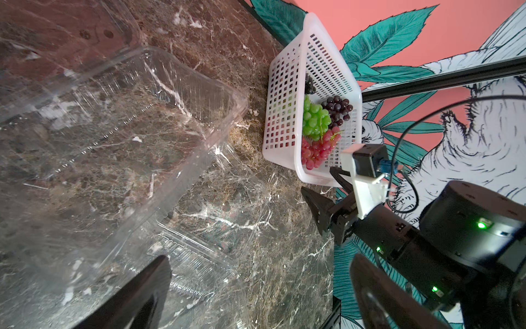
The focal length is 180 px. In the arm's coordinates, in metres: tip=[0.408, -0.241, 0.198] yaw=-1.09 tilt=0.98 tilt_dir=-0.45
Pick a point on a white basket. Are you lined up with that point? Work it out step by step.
White basket: pixel (287, 84)
Going straight down, the gripper lands at: (139, 213)
Error right in the picture: about 0.196 m
Error up in the picture: about 0.183 m
Picture right, in the arm's axes = (cos(yaw), sin(yaw)) = (cos(-1.09), sin(-1.09)) = (0.462, -0.887)
Picture up, in the arm's axes = (-sin(yaw), cos(yaw)) = (0.887, 0.462)
Move = error right * picture right + error up * picture up = 0.196 * (0.462, -0.887) + 0.183 * (0.887, 0.462) = (0.253, -0.089) m
Target = tip + move = (0.408, -0.241) + (0.253, -0.089) = (0.661, -0.330) m
Distance to move = sqrt(0.253^2 + (-0.089)^2) = 0.268 m
Lined up (within 0.02 m)? 0.268 >= 0.02, so no
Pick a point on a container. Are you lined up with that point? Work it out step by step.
Container: pixel (105, 146)
Going straight down, the gripper lands at: (139, 213)
Error right in the picture: about -0.033 m
Error up in the picture: about 0.069 m
Picture right, in the arm's axes = (cos(yaw), sin(yaw)) = (cos(-1.09), sin(-1.09)) = (0.462, -0.887)
Picture up, in the arm's axes = (-sin(yaw), cos(yaw)) = (0.887, 0.462)
Move = error right * picture right + error up * picture up = -0.033 * (0.462, -0.887) + 0.069 * (0.887, 0.462) = (0.046, 0.061) m
Target = tip + move = (0.408, -0.241) + (0.046, 0.061) = (0.454, -0.180) m
Distance to move = sqrt(0.046^2 + 0.061^2) = 0.076 m
Lined up (within 0.02 m)? 0.076 >= 0.02, so no
